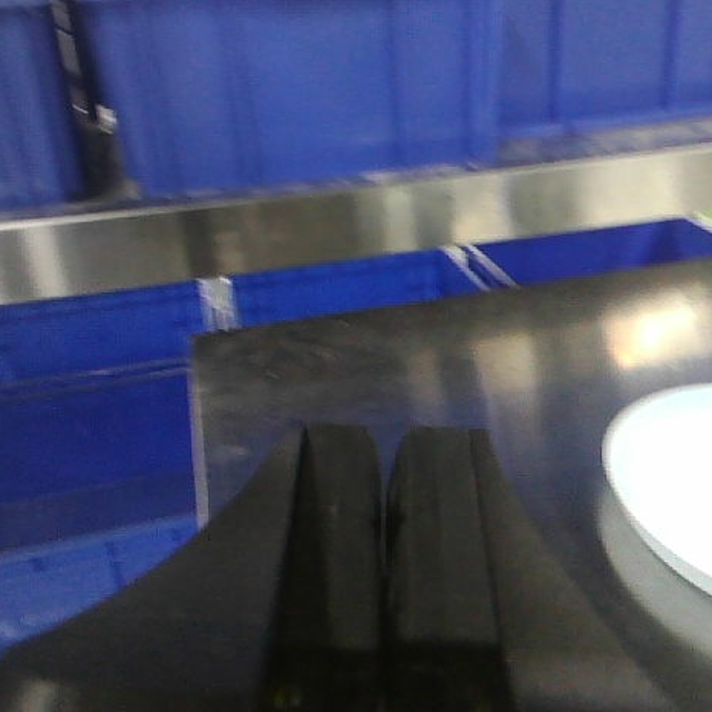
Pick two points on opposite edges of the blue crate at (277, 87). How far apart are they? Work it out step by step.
Actual size ≈ 33.2 cm
Edge pixels: (103, 87), (496, 87)
Size in the image = 496 − 103 = 393 px
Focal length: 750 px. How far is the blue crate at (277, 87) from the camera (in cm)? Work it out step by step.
Distance = focal length × actual size ÷ size in the image = 750 × 33.2 ÷ 393 = 63.4 cm
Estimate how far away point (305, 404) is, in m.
0.504
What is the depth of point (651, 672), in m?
0.310
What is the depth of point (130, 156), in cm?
63.5
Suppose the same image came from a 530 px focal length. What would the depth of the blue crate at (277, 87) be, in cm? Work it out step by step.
Distance = focal length × actual size ÷ size in the image = 530 × 33.2 ÷ 393 = 44.8 cm
